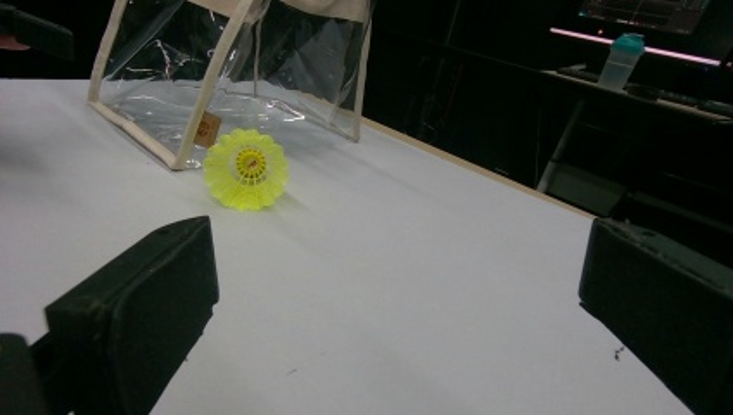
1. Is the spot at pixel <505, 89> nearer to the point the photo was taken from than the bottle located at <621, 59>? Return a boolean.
false
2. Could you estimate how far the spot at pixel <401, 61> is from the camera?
194.6 cm
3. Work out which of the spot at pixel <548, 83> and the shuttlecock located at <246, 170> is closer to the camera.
the shuttlecock located at <246, 170>
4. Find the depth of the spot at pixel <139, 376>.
5.8 cm
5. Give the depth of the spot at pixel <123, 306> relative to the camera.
5.5 cm
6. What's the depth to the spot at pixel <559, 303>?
28.2 cm
